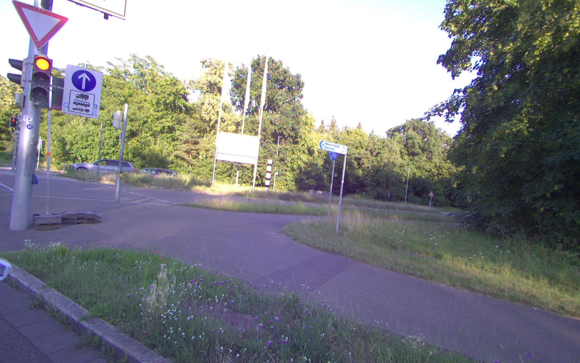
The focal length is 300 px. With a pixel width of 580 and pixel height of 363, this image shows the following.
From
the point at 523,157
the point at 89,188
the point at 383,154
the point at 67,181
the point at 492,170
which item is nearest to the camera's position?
the point at 523,157

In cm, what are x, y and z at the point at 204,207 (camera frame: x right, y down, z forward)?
(-366, 72, 1252)

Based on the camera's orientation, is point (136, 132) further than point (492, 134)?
Yes

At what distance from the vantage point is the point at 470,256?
24.7 feet

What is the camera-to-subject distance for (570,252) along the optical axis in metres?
7.43

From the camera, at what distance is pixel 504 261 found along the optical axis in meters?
6.86

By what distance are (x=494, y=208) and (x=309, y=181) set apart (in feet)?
136

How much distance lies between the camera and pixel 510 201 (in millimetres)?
9384

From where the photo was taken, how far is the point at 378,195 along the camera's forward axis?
6249cm

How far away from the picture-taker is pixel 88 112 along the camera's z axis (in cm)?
591

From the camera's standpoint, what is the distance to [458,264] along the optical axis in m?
6.58

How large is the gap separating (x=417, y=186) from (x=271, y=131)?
41568 millimetres

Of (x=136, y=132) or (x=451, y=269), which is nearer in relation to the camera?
(x=451, y=269)

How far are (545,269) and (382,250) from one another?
362 cm

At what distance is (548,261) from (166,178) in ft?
68.0

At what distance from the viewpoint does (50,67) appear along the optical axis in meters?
5.52

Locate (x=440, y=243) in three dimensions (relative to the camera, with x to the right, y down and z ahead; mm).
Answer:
(4170, 1463, 8351)

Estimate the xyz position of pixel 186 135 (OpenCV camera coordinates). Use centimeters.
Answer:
(-1564, -772, 4458)

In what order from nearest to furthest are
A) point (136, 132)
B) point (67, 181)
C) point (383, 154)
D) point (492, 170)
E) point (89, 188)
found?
point (492, 170), point (89, 188), point (67, 181), point (136, 132), point (383, 154)

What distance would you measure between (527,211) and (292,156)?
147ft

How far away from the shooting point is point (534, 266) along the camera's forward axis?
20.9 feet

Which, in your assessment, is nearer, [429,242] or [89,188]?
[429,242]

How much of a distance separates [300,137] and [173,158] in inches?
948
